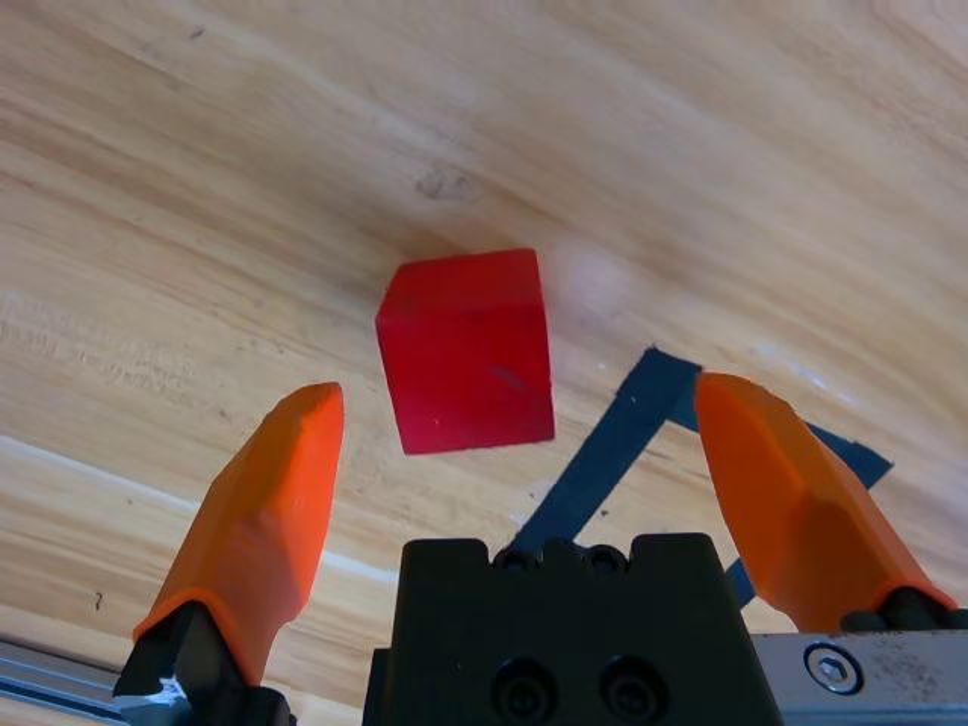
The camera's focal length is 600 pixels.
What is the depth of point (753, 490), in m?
0.113
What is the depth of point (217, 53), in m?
0.148
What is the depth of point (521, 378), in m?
0.144
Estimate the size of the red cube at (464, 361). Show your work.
Physical size ≈ 5.3 cm
Endpoints: (453, 257), (474, 446)
Size in pixels = √((474 - 453)² + (446 - 257)²) = 190 px
